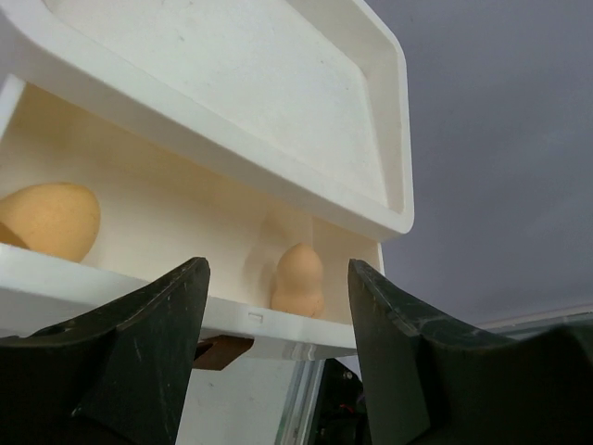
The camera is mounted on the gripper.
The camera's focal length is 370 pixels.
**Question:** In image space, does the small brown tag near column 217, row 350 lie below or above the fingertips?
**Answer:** The small brown tag near column 217, row 350 appears below the fingertips in the frame.

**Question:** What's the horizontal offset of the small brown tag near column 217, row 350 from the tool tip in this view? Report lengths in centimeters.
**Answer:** My estimate is 2.9 centimeters to the left.

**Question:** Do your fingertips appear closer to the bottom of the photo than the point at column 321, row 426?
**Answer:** No.

